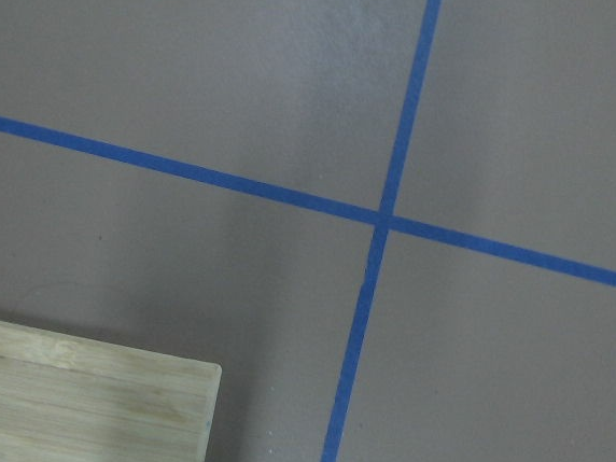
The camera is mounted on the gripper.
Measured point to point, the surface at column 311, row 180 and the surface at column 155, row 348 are 159 mm apart.
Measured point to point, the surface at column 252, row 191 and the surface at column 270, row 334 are 101 mm apart.
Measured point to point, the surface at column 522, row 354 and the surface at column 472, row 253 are 79 mm apart.
